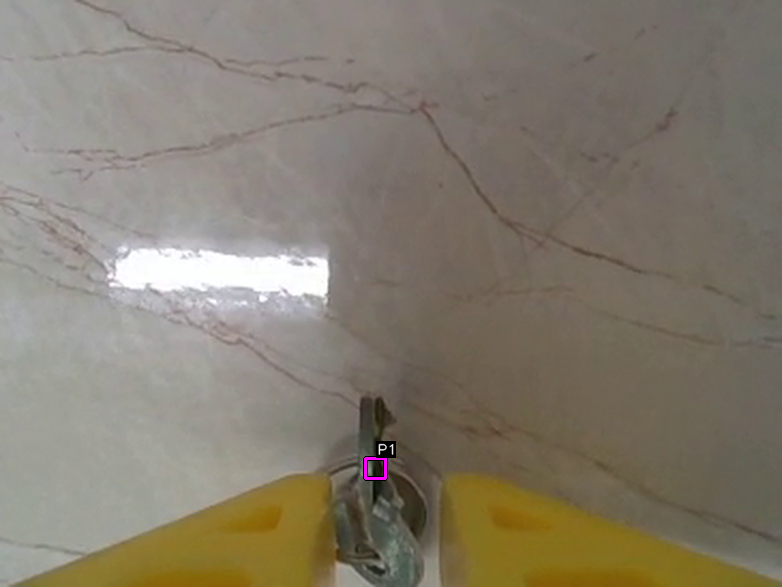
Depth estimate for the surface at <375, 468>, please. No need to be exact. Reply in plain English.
Roughly 0.10 metres.

